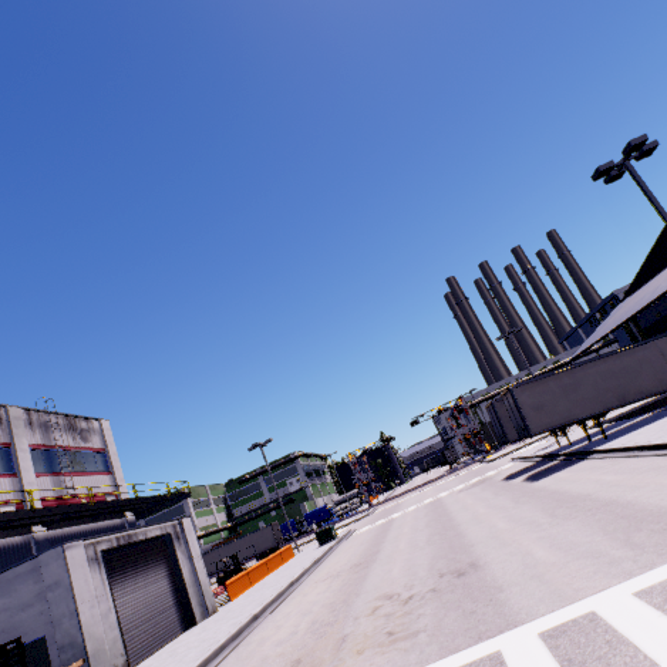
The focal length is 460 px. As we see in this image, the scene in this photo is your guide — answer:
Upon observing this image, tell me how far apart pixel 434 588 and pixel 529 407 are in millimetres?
14991

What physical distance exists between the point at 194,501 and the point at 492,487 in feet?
211

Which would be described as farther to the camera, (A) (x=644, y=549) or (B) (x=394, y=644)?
(B) (x=394, y=644)

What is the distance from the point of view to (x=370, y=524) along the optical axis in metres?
38.6

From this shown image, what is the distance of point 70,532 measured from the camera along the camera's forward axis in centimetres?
2700

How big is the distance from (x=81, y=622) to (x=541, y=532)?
14757 millimetres

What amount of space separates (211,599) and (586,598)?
68.6 ft

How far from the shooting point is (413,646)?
7517 millimetres

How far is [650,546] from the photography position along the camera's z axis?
7.20m

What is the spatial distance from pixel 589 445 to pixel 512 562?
1546 cm

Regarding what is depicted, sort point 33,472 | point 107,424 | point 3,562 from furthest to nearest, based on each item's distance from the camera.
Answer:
point 107,424, point 33,472, point 3,562

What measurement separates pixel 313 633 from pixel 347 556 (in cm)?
1295

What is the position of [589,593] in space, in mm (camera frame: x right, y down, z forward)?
(3872, 3945, 6491)

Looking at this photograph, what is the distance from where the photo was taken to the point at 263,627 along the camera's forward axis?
580 inches

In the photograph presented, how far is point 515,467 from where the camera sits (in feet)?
103

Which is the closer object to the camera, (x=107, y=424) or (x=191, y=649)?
(x=191, y=649)

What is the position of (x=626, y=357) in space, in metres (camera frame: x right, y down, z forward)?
(15.18, 1.33, 22.87)

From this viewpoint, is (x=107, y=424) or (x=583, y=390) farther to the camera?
(x=107, y=424)

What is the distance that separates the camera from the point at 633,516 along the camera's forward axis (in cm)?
911

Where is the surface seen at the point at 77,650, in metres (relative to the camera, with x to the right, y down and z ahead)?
(-8.26, 10.32, 14.51)

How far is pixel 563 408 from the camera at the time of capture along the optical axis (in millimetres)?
22724

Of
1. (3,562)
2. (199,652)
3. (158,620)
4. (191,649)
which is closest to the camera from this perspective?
(199,652)

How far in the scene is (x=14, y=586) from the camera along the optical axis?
1572cm
